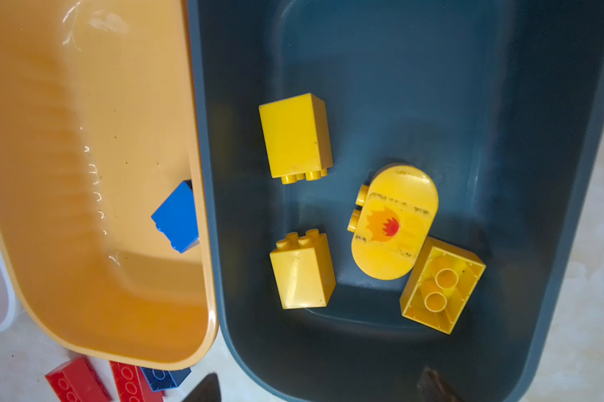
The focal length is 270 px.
On a mirror-reversed display of this view, which side of the blue brick near x=174, y=217 would the yellow brick near x=301, y=261 show up on, left or right? left
Scanning the photo from the right edge inward, does the yellow brick near x=301, y=261 show up earlier than the blue brick near x=174, y=217? yes
